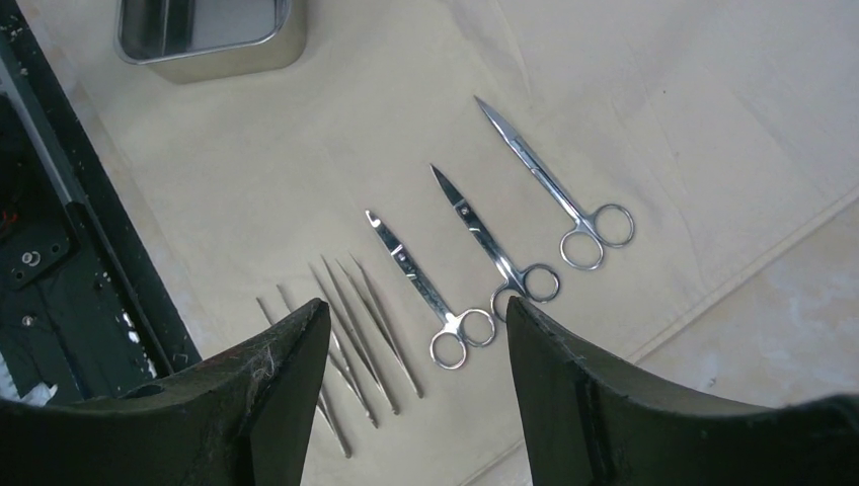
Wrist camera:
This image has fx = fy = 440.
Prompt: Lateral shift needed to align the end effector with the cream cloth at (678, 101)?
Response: Right: 186 millimeters.

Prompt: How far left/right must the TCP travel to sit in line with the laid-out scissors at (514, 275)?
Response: Right: 65 millimeters.

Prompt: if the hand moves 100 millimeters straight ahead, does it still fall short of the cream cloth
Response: Yes.

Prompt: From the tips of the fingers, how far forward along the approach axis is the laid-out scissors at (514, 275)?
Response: ~108 millimeters.

